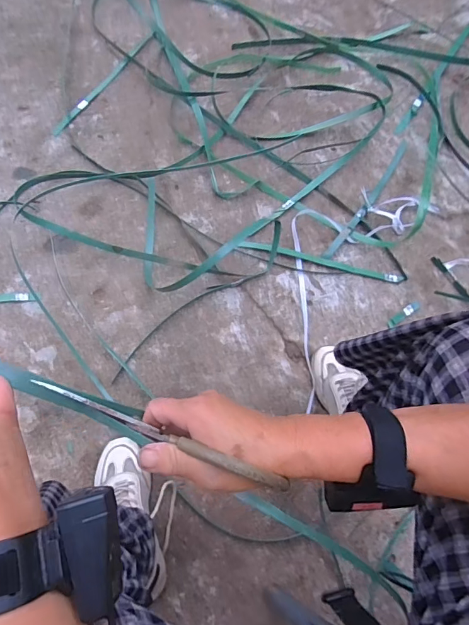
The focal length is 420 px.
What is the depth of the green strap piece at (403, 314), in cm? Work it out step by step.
Opposite edges: (387, 325), (419, 303)
Physical size ≈ 7.9 cm
Size in the image = √((419 − 387)² + (325 − 303)²) = 39 px
Distance = focal length × physical size ÷ size in the image = 420 × 7.9 ÷ 39 = 85.1 cm
